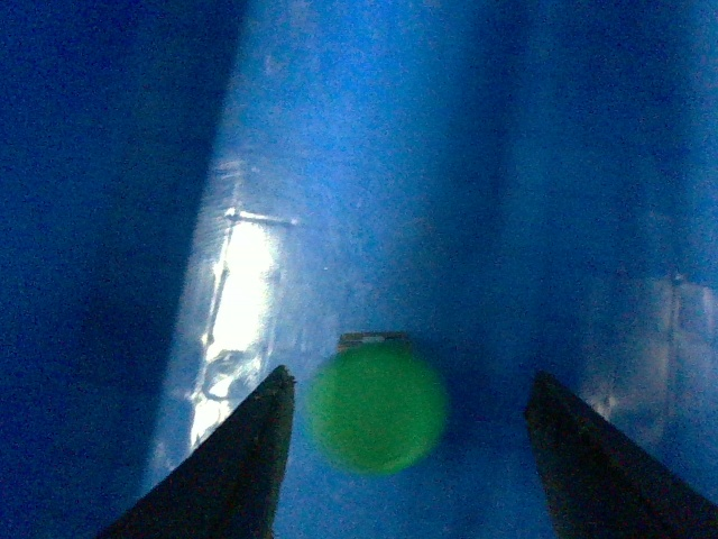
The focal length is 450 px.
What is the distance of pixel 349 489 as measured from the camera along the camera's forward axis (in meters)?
0.201

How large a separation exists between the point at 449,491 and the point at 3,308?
197 millimetres

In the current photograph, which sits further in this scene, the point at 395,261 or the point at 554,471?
the point at 395,261

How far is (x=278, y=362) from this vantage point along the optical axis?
0.207 meters

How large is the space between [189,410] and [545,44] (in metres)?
0.256

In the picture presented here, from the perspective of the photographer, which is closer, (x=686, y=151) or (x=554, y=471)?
(x=554, y=471)

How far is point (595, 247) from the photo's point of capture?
21.8cm

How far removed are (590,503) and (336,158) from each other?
182 mm

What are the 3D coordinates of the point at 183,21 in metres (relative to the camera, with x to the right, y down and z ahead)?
(-0.096, -0.134, 0.232)

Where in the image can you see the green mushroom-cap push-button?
[377, 408]

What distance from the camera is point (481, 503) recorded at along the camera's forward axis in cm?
20.0

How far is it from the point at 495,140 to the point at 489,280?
0.071 metres

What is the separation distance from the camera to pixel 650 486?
0.221ft

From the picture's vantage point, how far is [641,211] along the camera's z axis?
0.219m

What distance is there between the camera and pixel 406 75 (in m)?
0.227

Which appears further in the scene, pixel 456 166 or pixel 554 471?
pixel 456 166

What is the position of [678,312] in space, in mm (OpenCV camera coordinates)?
(148, 16, 211)

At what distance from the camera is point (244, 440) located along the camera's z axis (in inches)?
2.93
